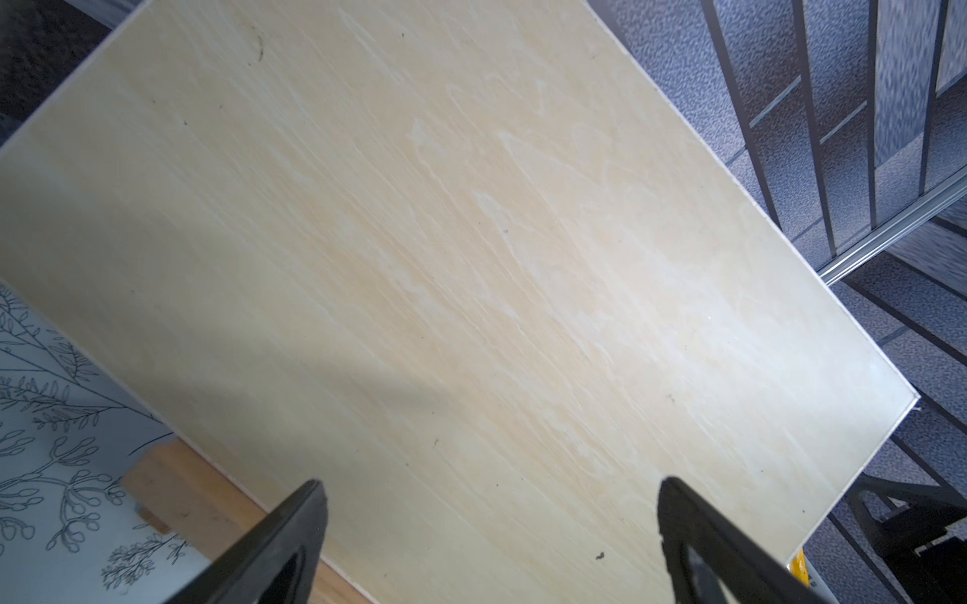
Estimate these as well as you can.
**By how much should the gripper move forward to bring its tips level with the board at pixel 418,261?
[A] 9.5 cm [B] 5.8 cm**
A

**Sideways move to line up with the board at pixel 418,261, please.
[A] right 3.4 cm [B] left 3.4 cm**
B

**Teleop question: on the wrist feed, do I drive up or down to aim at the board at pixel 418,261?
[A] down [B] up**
B

